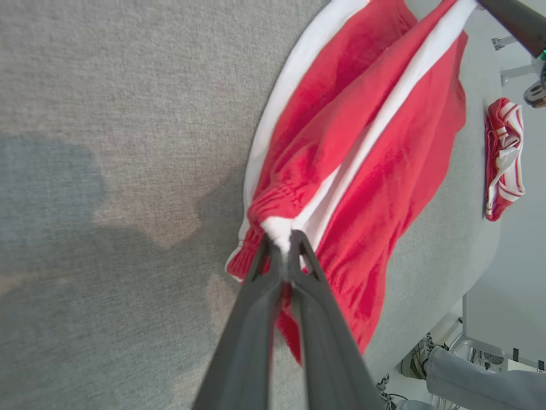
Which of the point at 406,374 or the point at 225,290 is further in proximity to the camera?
the point at 406,374

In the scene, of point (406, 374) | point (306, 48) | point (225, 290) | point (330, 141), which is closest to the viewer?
point (330, 141)

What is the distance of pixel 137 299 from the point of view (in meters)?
0.13

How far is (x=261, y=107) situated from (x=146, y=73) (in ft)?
0.20

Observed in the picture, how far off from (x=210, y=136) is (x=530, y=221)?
4.278 ft

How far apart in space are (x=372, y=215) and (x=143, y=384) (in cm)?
15.2

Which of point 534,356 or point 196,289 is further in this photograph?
point 534,356

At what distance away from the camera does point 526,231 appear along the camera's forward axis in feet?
3.25

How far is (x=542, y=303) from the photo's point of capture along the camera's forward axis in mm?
1009

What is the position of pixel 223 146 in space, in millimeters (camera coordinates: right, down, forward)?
(-27, -32, 153)

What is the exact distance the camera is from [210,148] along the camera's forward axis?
0.15 meters

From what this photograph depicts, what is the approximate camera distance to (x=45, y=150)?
0.363 feet

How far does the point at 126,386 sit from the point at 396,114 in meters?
0.21

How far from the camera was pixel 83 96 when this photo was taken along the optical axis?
11.7 cm

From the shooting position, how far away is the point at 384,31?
0.718 ft

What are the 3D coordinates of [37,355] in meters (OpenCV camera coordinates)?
(-0.093, 0.059, 0.114)

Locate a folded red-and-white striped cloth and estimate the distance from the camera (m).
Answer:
[505,156], 0.414 m

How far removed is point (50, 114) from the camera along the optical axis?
0.11 m
